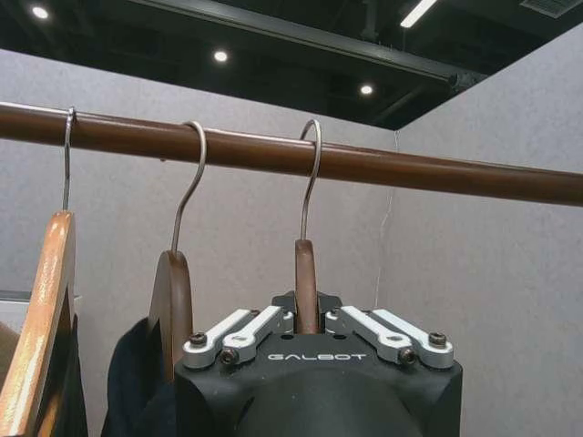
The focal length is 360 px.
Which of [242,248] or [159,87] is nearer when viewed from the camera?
[159,87]

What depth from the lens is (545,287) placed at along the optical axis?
965 millimetres

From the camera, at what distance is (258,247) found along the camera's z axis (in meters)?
1.580

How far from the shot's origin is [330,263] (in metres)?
1.643

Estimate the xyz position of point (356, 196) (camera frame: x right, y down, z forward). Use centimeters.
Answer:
(33.1, -11.6, 170.7)

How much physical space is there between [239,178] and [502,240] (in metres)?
1.012

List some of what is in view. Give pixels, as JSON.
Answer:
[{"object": "hanger", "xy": [306, 283]}]

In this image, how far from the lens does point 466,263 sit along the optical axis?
1252 millimetres

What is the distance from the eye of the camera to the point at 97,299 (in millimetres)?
1293

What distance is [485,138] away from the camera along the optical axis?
121.5cm

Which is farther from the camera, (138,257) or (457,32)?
(457,32)

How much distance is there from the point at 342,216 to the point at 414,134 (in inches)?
19.00

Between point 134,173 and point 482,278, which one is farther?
point 134,173

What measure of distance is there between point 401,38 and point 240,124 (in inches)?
85.38

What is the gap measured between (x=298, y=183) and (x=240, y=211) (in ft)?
0.938

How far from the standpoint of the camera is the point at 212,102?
123.5 centimetres

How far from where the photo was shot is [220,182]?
1.516m

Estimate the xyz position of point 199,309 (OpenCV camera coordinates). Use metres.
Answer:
(-0.347, 0.352, 1.411)
